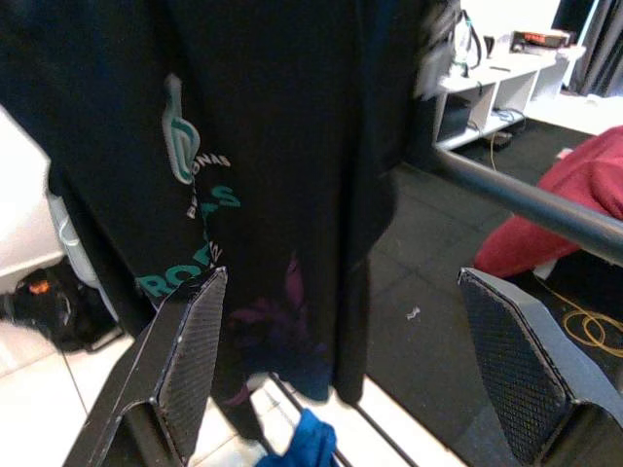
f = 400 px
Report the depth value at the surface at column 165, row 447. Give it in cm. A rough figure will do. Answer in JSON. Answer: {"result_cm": 7}
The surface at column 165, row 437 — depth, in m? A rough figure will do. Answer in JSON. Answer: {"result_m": 0.07}
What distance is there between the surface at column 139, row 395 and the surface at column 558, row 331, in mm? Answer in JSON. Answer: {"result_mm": 82}
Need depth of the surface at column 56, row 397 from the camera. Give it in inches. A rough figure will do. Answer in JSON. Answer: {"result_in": 40}
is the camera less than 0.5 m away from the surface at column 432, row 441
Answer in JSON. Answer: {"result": false}
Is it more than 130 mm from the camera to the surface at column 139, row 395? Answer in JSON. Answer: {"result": false}
